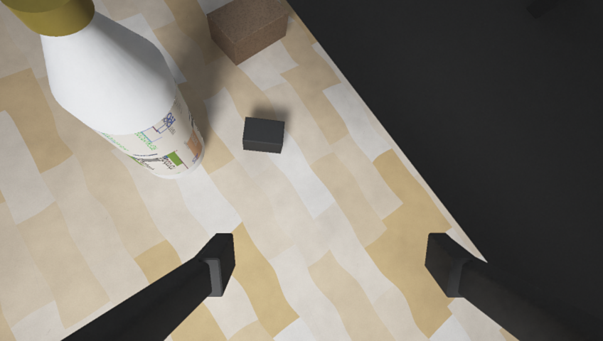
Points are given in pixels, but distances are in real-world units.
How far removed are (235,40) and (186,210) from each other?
19.9 cm

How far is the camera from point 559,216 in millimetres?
1082

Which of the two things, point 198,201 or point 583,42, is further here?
point 583,42

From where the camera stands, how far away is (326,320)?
278 mm

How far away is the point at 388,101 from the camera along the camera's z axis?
3.621 feet

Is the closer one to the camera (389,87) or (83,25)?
(83,25)

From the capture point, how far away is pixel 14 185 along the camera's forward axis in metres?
0.27

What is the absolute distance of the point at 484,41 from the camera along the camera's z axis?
1.29 metres

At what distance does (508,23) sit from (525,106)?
18.65 inches

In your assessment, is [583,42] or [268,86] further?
[583,42]

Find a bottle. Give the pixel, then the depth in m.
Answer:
[114, 84], 0.149 m

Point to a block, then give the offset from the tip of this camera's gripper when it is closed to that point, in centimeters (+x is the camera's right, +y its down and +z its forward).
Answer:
(263,135), offset (-5.3, -7.2, 17.8)

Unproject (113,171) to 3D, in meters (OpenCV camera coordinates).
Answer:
(-0.199, 0.001, 0.284)

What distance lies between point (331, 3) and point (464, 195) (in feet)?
3.26

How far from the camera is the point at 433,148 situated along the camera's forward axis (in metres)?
1.07

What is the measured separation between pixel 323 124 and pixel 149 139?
0.20 meters

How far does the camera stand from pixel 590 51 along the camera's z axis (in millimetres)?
1398

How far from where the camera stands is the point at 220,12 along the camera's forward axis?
31.5cm

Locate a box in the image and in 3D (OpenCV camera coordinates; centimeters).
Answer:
(247, 27), at (-6.3, -16.8, 31.5)

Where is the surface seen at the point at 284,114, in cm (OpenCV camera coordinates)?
(-2.2, -7.1, 33.6)
